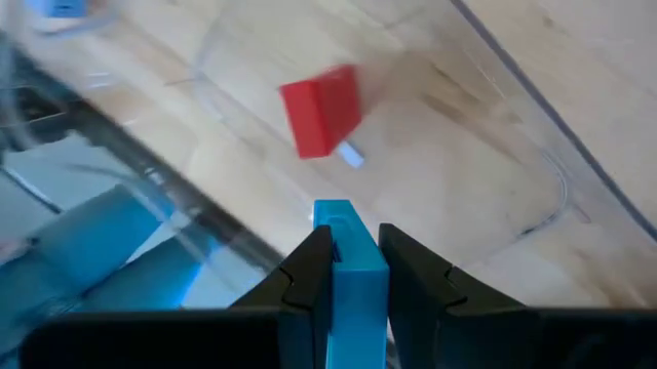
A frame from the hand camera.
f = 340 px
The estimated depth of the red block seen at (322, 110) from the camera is fourteen centimetres.
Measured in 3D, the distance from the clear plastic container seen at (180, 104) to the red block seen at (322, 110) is fifteen centimetres.
